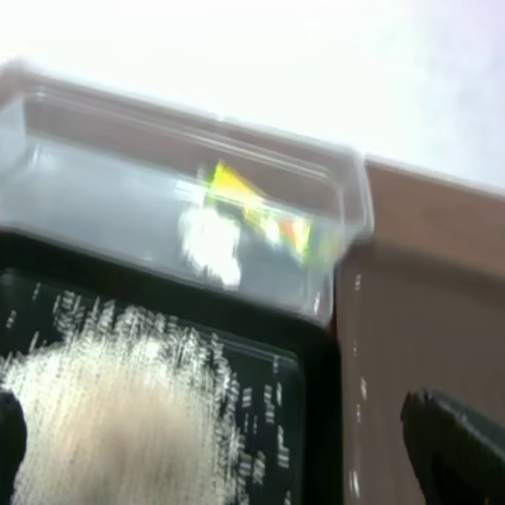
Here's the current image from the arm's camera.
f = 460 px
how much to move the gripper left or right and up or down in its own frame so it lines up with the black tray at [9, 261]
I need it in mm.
left 151, down 83
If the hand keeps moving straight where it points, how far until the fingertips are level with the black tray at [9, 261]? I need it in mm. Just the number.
231
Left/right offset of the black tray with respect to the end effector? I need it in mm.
left 151
